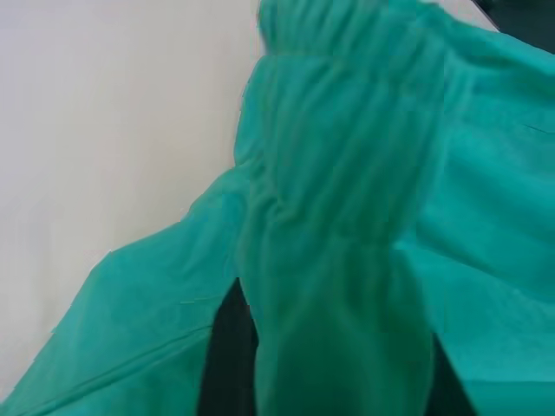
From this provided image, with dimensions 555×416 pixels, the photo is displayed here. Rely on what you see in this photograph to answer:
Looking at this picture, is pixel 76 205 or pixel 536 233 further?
pixel 76 205

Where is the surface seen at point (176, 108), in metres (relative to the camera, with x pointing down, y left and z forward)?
(-0.066, 0.067, 0.224)

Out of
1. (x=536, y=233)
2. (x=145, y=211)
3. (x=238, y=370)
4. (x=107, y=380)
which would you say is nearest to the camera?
(x=238, y=370)

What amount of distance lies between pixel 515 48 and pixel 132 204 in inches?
8.77

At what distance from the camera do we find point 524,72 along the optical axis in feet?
0.56

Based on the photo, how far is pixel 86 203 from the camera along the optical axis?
0.20 metres

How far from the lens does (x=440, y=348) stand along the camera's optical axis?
2.74 inches

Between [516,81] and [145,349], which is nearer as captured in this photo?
[145,349]

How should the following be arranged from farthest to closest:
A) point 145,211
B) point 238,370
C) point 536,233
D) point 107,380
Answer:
point 145,211 > point 536,233 > point 107,380 > point 238,370

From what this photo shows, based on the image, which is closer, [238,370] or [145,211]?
[238,370]

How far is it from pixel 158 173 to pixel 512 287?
18.8 centimetres

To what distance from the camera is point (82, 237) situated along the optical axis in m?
0.20

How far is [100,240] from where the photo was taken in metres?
0.19

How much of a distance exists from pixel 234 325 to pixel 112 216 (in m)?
0.16

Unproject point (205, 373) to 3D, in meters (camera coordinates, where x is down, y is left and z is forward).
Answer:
(0.031, 0.013, 0.063)

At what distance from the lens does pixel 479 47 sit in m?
0.18

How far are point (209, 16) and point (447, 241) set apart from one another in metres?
0.23

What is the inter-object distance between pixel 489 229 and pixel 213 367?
0.462ft

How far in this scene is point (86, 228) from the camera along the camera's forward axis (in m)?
0.20

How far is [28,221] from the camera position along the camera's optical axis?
0.21 meters

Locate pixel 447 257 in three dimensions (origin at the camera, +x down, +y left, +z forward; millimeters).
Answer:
(20, -71, 143)

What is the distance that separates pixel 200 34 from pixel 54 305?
0.20m

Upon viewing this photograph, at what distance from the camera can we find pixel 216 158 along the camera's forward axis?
0.20 meters
